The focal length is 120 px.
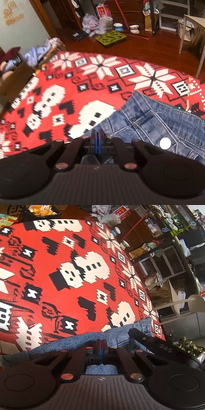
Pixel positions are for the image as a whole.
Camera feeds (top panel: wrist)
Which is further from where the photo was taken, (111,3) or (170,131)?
(111,3)

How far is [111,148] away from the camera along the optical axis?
0.290 feet

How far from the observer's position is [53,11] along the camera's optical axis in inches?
76.13

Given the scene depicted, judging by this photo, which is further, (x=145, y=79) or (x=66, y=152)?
(x=145, y=79)

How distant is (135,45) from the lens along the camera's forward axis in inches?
45.17

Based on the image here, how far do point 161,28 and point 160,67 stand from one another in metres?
1.606

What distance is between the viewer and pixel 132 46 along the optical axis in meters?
1.150

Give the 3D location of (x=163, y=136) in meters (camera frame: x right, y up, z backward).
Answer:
(0.084, -0.047, -0.140)

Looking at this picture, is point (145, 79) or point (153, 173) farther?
point (145, 79)

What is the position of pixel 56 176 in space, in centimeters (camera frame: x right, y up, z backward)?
(-2.2, -3.6, -4.6)

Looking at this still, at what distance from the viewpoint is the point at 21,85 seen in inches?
37.09

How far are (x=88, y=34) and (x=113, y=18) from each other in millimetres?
457

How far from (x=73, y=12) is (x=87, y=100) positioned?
6.282 feet

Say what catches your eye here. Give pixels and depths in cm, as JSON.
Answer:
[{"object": "red blanket", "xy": [72, 97], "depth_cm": 24.0}, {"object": "green tray", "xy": [111, 37], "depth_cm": 126.0}, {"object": "pale metal button", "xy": [165, 143], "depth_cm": 13.3}]

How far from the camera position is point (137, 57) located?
1029mm

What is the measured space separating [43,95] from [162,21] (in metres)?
1.763

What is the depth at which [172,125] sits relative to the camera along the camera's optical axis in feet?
0.486

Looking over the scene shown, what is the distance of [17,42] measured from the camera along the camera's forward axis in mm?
990
